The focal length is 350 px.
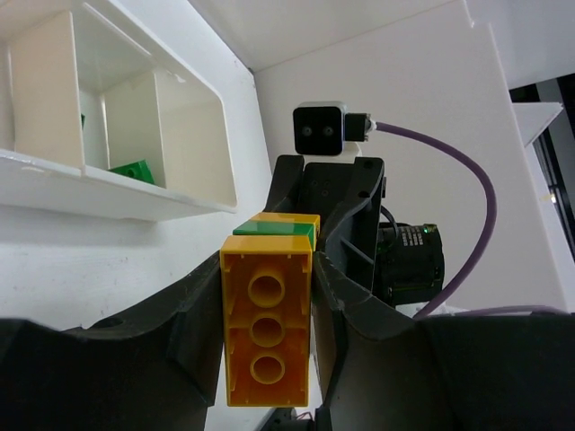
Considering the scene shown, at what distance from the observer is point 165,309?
0.276ft

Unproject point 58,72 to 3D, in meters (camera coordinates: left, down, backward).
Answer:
(0.158, -0.102, -0.238)

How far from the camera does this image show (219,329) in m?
0.116

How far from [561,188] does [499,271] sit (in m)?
3.400

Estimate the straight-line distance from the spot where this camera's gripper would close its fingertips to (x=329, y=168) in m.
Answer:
0.140

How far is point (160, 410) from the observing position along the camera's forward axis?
0.069 m

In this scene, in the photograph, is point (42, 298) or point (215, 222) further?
point (215, 222)

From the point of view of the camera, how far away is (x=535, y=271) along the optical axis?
71.0 cm

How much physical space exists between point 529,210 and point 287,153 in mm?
542

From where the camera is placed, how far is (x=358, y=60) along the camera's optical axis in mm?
831

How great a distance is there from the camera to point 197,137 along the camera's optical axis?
394 mm

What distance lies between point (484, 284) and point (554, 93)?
3.869 metres

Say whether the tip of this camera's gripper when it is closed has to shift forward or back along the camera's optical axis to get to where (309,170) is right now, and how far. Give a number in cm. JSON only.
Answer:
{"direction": "forward", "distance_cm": 12.6}

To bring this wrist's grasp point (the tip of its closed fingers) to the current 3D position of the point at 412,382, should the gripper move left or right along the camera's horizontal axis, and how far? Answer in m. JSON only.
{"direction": "right", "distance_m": 0.020}

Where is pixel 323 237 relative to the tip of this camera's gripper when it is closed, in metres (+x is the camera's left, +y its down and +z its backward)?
(-0.023, -0.008, -0.029)

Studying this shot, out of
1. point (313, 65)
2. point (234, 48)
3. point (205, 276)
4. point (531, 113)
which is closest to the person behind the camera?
point (205, 276)

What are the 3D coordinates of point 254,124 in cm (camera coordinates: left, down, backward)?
(7.8, -21.6, -78.9)

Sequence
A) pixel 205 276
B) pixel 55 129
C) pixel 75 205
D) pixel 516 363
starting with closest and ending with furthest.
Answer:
pixel 516 363 → pixel 205 276 → pixel 55 129 → pixel 75 205

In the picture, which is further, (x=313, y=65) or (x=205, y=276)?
(x=313, y=65)

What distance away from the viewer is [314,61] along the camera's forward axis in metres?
0.860

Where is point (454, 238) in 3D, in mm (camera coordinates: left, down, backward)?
(-354, 38, -752)

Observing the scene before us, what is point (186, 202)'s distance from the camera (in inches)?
11.32

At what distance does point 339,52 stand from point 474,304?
0.654 meters

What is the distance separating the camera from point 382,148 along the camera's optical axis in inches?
31.64

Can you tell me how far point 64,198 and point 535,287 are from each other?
2.695 feet

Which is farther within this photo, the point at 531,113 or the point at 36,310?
the point at 531,113

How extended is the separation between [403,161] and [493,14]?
0.430 m
